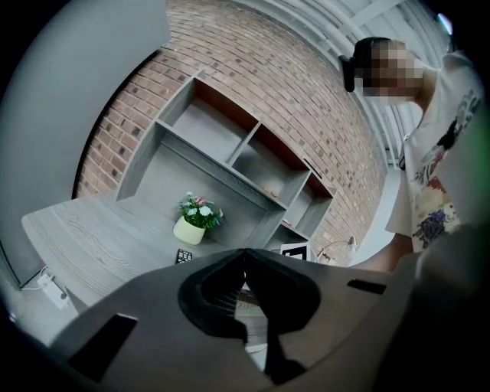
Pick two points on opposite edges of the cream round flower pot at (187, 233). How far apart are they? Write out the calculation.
Actual span ≈ 11.6 cm
Edge pixels: (175, 224), (201, 239)
Span in pixels = √((201 − 175)² + (239 − 224)²) = 30 px
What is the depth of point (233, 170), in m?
0.39
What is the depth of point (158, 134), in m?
0.36
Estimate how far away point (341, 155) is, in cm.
70.7
